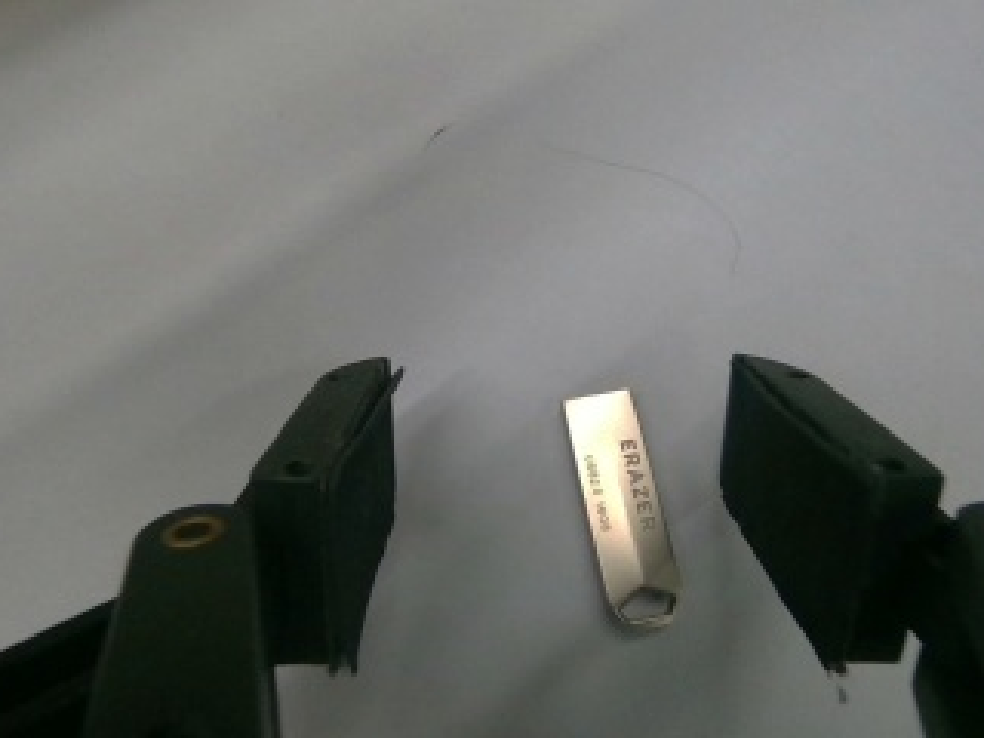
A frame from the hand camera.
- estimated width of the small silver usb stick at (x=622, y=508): 1.2 cm
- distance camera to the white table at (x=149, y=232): 12.9 cm
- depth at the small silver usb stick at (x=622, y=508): 11.0 cm
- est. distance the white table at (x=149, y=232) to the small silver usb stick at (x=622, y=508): 10.3 cm
